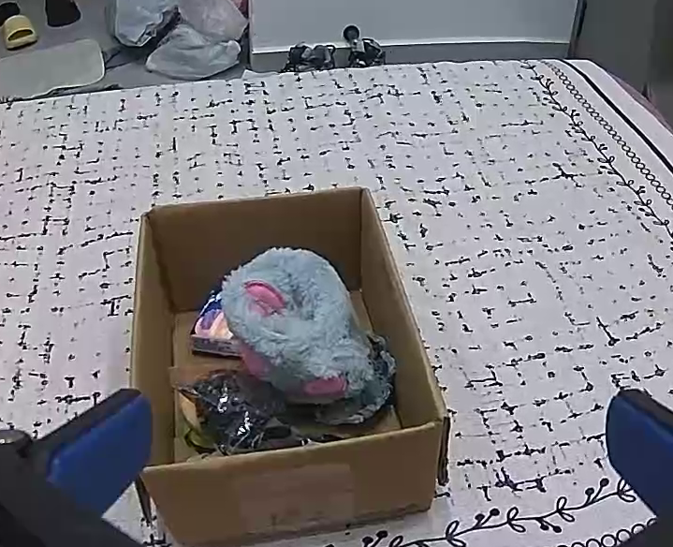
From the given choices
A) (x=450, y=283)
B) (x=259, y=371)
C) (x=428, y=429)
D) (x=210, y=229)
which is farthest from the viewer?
(x=450, y=283)

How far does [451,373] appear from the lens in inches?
19.29

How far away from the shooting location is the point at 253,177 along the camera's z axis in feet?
2.23

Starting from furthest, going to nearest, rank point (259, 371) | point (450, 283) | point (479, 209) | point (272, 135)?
point (272, 135) → point (479, 209) → point (450, 283) → point (259, 371)

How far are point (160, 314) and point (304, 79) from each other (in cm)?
46.5

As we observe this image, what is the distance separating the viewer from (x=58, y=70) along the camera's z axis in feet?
6.00

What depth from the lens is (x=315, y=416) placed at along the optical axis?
0.43 meters

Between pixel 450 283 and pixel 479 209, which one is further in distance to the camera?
pixel 479 209

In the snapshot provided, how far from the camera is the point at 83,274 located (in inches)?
22.47

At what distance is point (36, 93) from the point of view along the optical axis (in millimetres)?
1726

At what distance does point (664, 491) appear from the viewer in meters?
0.11

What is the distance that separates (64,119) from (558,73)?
62.4cm

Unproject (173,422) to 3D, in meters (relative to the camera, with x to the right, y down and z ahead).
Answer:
(-0.104, 0.096, 0.429)

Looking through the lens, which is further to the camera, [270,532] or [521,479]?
[521,479]

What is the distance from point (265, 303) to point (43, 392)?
191 mm

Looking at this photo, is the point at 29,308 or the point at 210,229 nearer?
the point at 210,229

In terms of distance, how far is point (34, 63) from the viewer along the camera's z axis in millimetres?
1872

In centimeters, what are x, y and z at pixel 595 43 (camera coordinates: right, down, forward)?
(71.9, -63.6, 176.7)

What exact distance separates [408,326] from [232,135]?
418 mm

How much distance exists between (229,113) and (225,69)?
3.561ft

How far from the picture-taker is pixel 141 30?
5.931 feet

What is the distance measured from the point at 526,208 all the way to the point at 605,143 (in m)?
0.17

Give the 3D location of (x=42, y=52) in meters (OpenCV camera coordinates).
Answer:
(-0.914, -0.661, 1.931)
